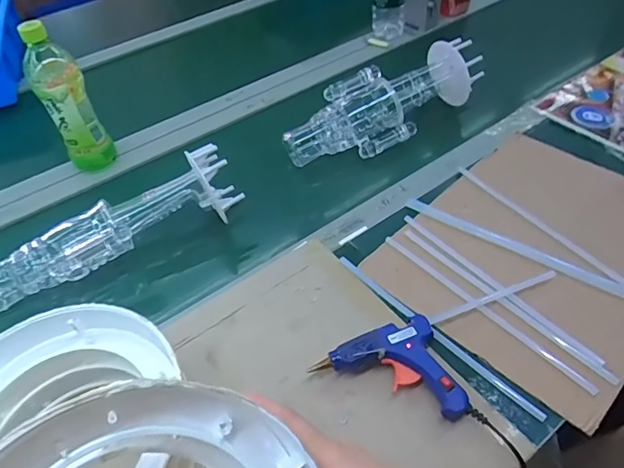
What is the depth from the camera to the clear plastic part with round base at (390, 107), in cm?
73.6
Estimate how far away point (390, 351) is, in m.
0.441
